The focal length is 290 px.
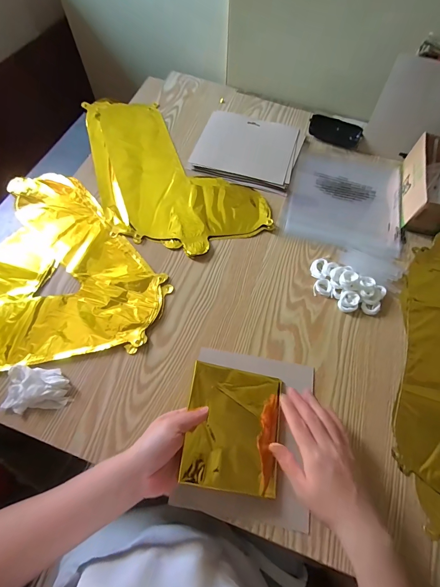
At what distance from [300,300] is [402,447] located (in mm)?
237

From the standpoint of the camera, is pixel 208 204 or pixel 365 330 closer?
pixel 365 330

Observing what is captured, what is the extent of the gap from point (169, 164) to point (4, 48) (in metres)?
0.758

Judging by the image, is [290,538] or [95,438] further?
[95,438]

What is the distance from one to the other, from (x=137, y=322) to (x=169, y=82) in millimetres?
630

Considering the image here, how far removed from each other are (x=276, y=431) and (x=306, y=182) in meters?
0.464

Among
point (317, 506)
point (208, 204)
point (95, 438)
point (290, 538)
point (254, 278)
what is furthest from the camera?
point (208, 204)

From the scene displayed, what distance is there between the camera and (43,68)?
101.9cm

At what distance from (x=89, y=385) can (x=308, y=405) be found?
29.1 centimetres

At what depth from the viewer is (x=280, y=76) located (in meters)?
0.670

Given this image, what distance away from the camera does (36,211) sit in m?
0.535

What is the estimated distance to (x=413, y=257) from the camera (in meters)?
0.517

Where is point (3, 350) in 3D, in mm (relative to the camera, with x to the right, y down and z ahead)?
(-314, 83, 428)

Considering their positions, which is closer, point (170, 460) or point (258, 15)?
point (170, 460)

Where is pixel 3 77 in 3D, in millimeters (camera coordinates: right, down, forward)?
(-666, -664, 906)

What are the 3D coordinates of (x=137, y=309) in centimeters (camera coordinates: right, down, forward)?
(-12.7, 2.4, 45.4)

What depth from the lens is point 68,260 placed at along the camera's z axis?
491mm

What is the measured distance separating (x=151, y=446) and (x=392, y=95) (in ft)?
2.402

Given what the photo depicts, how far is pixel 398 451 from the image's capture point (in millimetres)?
383

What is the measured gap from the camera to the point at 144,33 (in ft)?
3.273

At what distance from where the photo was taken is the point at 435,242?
0.522 metres

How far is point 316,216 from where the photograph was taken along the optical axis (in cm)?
55.5

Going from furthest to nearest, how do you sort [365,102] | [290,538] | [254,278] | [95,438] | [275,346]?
[365,102], [254,278], [275,346], [95,438], [290,538]
